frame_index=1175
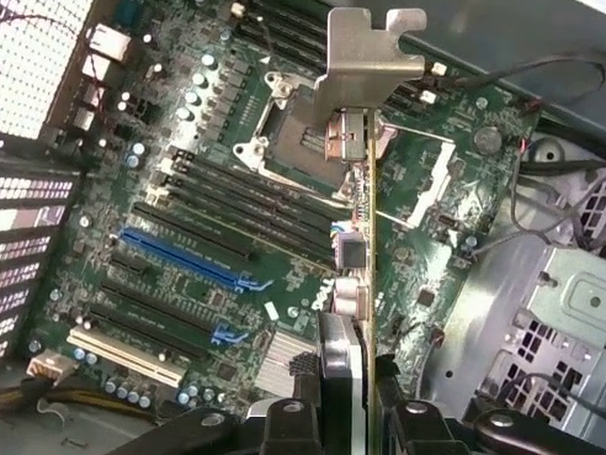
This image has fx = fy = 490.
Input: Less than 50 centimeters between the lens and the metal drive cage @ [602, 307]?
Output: Yes
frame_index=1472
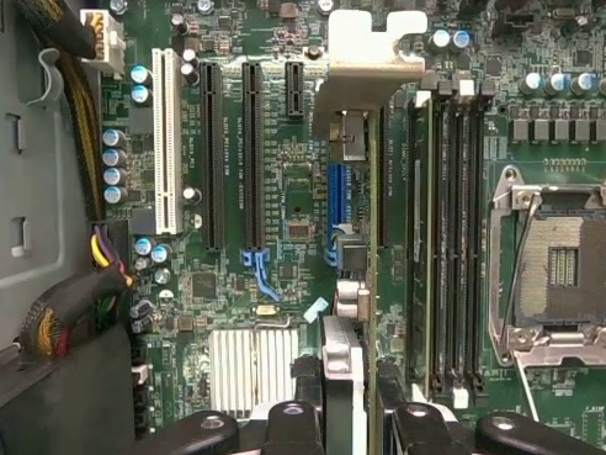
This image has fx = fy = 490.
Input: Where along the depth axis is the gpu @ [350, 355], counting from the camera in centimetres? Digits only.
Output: 13.9
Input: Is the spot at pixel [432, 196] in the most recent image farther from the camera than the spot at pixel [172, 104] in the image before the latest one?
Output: No
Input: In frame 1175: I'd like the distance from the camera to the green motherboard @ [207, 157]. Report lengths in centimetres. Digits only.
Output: 35.2
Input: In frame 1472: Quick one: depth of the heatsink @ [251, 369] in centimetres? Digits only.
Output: 24.4
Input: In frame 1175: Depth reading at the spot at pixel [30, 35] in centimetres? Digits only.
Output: 26.7
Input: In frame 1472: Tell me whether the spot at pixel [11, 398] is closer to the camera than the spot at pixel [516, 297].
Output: Yes
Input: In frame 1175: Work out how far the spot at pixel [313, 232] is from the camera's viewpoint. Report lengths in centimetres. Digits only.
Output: 35.2
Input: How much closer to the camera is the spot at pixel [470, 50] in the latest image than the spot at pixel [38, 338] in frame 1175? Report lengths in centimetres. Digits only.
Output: 12.5
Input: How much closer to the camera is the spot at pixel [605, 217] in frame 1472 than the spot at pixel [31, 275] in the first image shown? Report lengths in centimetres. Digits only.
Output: 10.1
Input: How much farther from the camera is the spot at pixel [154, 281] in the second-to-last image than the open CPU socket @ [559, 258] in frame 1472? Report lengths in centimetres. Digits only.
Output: 11.6
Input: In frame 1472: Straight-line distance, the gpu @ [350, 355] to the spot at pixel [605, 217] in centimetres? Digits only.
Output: 17.7
